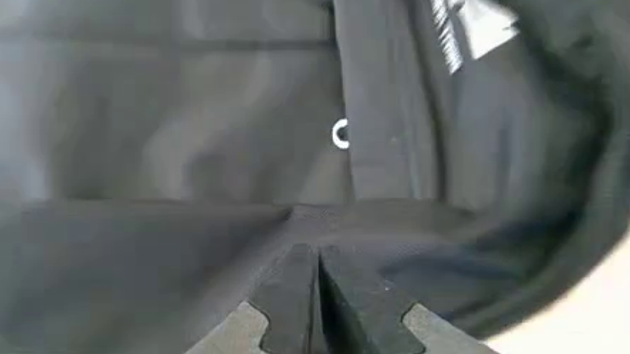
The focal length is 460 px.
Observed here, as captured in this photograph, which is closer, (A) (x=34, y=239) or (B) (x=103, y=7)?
(A) (x=34, y=239)

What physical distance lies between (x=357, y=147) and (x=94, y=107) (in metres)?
0.12

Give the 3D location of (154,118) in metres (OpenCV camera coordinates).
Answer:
(-0.074, -0.027, 0.206)

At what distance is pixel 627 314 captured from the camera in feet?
0.83

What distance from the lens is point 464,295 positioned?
0.618ft

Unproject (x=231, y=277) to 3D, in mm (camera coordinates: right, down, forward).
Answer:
(-34, 41, 184)

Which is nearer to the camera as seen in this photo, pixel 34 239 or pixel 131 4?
pixel 34 239

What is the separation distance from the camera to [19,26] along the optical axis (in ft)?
0.68

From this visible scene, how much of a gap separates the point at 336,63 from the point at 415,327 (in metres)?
0.18

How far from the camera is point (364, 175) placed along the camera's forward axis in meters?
0.20

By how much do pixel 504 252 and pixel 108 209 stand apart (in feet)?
0.53

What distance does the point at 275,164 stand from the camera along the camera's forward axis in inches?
8.27

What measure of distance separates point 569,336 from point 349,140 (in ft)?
0.52

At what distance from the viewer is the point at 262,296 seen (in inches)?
2.97

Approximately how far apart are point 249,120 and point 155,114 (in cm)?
4.3

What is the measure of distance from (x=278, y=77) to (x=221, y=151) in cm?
4.6

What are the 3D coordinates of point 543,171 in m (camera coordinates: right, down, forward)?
(0.091, -0.002, 0.192)

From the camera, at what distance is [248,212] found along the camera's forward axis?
197 millimetres

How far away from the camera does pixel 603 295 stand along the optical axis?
0.26 metres

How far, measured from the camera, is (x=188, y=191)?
19.7 cm

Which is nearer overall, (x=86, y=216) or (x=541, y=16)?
(x=86, y=216)
